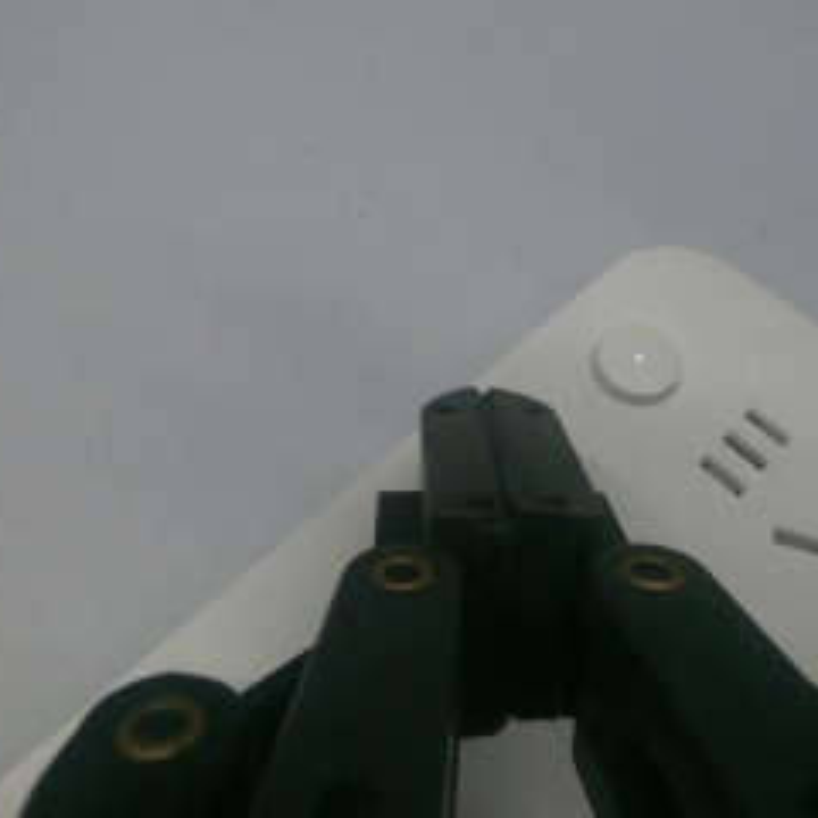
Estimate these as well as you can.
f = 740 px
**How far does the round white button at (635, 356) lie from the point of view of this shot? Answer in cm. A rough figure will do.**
12 centimeters

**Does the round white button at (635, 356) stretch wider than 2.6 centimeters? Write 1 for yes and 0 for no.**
0

